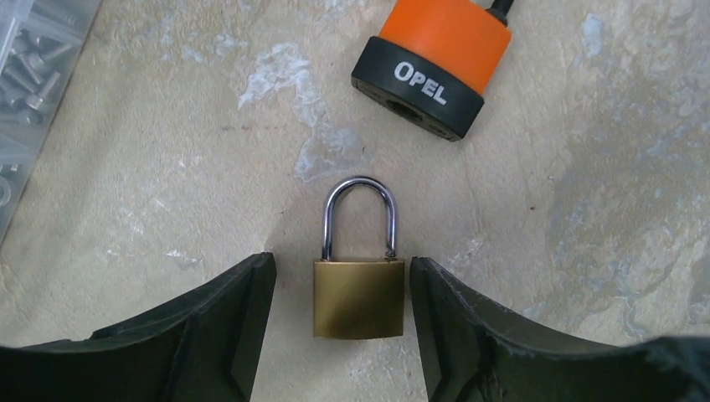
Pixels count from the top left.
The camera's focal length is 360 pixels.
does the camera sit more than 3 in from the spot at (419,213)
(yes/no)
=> Yes
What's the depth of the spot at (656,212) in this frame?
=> 149 mm
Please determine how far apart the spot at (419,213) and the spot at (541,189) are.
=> 51 mm
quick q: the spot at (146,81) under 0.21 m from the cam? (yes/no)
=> Yes
